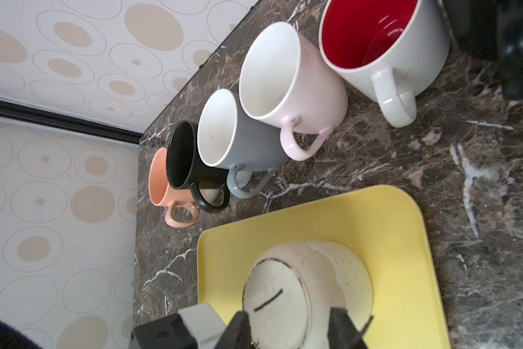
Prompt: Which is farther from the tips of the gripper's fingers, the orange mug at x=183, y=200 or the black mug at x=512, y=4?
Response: The orange mug.

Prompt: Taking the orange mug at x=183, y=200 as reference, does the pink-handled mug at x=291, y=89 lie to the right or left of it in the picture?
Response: Right.

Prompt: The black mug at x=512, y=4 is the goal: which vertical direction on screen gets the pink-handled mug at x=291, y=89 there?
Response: Up.

